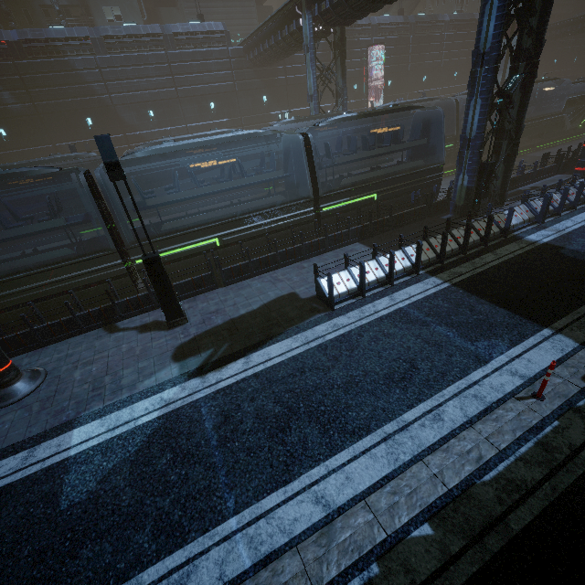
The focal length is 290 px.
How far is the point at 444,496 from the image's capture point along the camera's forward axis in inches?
184

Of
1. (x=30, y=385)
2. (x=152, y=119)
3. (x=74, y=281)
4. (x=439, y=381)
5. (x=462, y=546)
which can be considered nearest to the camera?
(x=462, y=546)

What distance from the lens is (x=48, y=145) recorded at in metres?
26.4

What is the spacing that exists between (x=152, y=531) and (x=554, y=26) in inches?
2882

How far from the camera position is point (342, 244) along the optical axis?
43.8 ft

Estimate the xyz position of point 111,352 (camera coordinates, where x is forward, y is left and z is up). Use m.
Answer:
(8.98, 5.57, -1.84)

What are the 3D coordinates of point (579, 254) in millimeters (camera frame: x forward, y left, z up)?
(10266, -10057, 1331)

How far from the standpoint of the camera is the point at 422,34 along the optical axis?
1491 inches

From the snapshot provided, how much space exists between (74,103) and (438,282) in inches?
1317

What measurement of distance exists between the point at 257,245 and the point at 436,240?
24.2 ft

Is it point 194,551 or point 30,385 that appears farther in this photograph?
point 30,385

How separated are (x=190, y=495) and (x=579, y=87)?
161 feet

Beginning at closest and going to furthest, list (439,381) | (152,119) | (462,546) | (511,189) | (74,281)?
(462,546) → (439,381) → (74,281) → (511,189) → (152,119)

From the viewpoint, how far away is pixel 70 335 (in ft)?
32.5

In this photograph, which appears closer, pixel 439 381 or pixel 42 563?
pixel 42 563

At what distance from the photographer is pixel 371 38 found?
1373 inches

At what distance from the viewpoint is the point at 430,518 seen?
447cm

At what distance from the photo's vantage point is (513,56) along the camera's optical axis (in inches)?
499

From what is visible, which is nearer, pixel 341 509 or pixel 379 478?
pixel 341 509

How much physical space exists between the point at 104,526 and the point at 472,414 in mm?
6949

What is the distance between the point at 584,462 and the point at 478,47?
47.1 ft

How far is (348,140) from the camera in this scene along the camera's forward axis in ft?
49.7

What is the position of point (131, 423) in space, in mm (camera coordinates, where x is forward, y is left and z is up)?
(6637, 3661, -2976)
